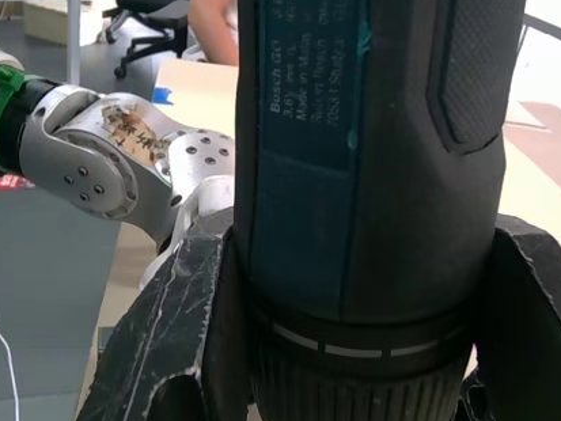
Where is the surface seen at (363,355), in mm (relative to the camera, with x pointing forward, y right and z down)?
(74, 11, 20)

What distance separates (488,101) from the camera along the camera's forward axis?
61 millimetres

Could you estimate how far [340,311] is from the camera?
0.07m

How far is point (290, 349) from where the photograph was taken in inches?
3.06

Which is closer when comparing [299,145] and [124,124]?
[299,145]

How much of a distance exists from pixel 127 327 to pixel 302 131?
3.2 cm

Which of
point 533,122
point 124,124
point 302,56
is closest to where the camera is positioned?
point 302,56

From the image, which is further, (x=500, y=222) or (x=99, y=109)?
(x=99, y=109)

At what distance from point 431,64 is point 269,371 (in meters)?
0.05

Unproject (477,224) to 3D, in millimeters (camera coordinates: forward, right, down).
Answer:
(69, 26, 2)

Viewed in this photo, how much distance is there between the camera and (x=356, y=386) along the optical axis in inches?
3.02

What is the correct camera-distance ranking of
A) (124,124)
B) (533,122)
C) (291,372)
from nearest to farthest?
(291,372), (124,124), (533,122)

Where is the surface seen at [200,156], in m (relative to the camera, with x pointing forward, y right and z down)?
(0.270, -0.040, -0.027)

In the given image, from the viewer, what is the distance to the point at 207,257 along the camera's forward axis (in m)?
0.07

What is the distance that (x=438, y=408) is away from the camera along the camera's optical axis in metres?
0.09

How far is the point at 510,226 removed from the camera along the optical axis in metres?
0.08

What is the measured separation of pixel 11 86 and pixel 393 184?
0.28 metres

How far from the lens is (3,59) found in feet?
1.01

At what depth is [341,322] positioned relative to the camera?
7.2 cm

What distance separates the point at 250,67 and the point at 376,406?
5.1 cm

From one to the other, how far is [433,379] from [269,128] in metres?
0.04

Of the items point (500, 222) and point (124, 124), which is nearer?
point (500, 222)
